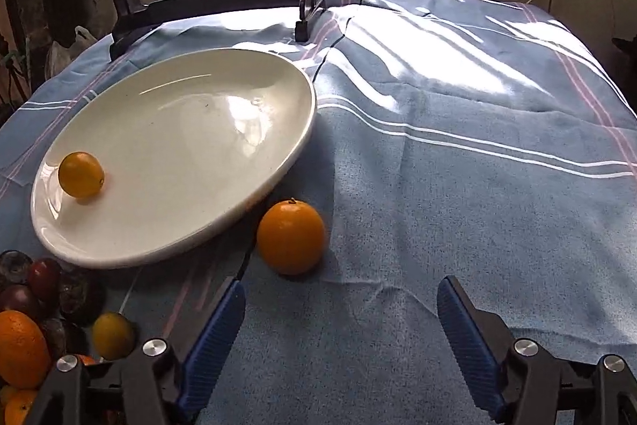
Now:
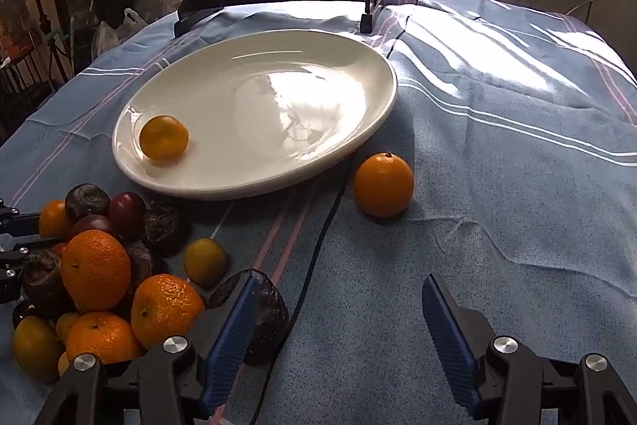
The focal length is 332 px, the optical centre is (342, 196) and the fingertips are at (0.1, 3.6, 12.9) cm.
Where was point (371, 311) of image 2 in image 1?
[278, 397]
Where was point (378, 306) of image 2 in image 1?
[286, 389]
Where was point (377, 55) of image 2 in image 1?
[299, 72]
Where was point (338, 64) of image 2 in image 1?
[258, 85]
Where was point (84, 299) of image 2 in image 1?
[11, 379]
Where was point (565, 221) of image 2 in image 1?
[520, 262]
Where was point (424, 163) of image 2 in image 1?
[343, 208]
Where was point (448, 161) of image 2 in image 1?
[372, 204]
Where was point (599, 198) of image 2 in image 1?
[564, 225]
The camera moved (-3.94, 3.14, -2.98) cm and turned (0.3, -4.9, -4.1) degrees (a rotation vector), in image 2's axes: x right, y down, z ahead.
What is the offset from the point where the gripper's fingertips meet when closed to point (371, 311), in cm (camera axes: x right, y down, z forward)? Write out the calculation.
Same point in image 1: (278, 397)
Lens distortion: too large to triangulate
Depth by eye ≈ 16.0 cm
Right of the camera ≈ 1.5 cm
Down from the camera ≈ 5.8 cm
From the fingertips = (right, down, depth) − fingertips = (1.5, 5.8, 16.0) − (0.1, 3.6, 12.9) = (1.4, 2.2, 3.1) cm
Would the fingertips close on that exact spot? no
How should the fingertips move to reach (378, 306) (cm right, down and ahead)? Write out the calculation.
Same point in image 1: (286, 389)
Lens distortion: too large to triangulate
Depth by eye ≈ 16.2 cm
Right of the camera ≈ 1.8 cm
Down from the camera ≈ 5.6 cm
From the fingertips = (right, down, depth) − fingertips = (1.8, 5.6, 16.2) − (0.1, 3.6, 12.9) = (1.7, 2.0, 3.3) cm
Would the fingertips close on that exact spot? no
